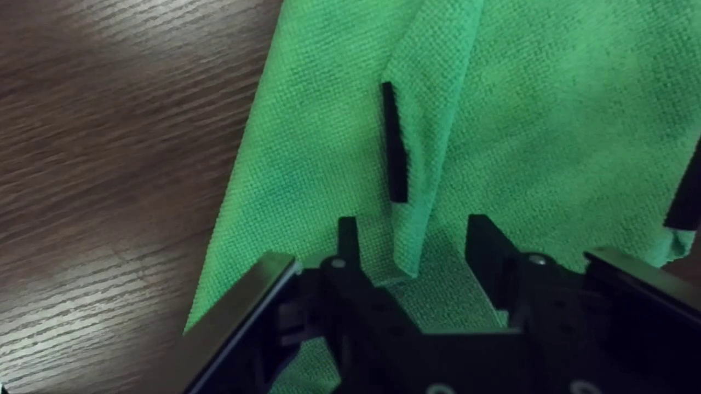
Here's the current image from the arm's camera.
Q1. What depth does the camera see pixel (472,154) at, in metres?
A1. 0.185 m

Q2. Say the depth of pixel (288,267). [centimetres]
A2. 12.1 cm

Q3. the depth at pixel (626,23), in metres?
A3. 0.172 m

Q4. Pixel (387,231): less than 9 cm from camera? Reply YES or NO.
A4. NO

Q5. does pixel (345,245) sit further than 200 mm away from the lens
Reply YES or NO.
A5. NO

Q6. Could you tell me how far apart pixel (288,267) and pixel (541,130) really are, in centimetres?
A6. 13.2 cm

